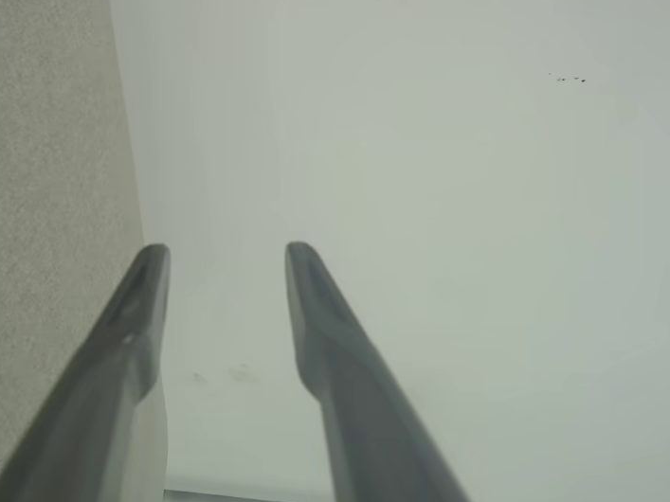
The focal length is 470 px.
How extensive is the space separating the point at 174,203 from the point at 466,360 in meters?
0.600

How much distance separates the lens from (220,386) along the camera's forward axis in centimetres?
84.7

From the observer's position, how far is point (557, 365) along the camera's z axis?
36.73 inches

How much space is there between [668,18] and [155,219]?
704 mm

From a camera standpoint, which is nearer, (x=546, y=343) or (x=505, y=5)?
(x=505, y=5)

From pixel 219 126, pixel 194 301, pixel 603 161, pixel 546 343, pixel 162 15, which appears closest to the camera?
pixel 162 15

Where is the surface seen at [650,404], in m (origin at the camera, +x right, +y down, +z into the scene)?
(0.594, 0.293, 1.004)

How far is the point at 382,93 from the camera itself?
0.603m

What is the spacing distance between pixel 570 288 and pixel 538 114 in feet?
1.042

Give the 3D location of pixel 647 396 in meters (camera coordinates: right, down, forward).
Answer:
(0.582, 0.273, 0.992)

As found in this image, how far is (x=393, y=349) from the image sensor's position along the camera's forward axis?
0.888 meters

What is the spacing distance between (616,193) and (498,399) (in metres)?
0.431

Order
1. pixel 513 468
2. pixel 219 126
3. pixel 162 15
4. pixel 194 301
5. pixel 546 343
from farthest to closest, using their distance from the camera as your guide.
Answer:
1. pixel 513 468
2. pixel 546 343
3. pixel 194 301
4. pixel 219 126
5. pixel 162 15

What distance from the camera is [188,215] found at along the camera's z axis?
0.688 meters

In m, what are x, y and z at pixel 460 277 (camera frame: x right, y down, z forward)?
(0.195, 0.042, 0.799)

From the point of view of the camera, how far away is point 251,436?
34.43 inches

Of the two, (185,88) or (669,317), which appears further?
(669,317)

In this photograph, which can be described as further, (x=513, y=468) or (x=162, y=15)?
(x=513, y=468)

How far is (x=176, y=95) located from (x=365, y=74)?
0.800ft

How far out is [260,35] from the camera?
1.780ft

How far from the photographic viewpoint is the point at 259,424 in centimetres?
86.1

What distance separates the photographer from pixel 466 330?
0.869 meters

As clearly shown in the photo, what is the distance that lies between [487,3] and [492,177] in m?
0.234
